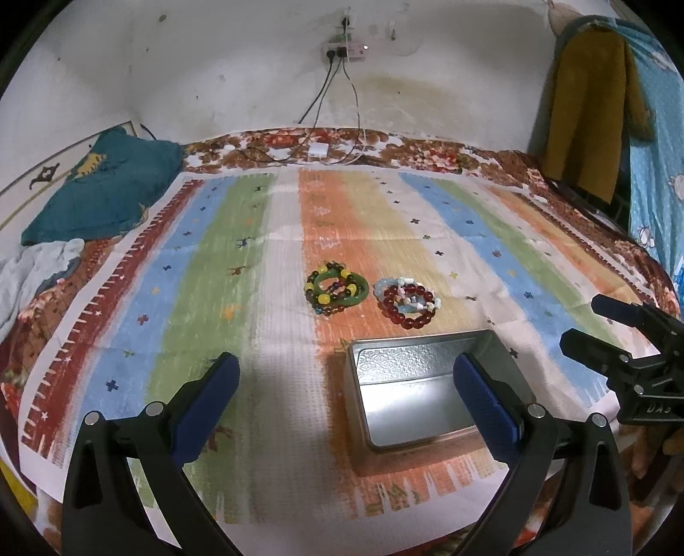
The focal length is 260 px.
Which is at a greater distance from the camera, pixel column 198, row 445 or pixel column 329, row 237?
pixel column 329, row 237
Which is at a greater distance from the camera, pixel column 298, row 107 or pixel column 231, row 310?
pixel column 298, row 107
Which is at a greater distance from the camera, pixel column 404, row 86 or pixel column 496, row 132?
pixel column 496, row 132
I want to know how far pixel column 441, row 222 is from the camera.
approx. 54.6 cm
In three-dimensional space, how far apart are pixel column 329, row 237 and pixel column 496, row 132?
approx. 123.5 cm
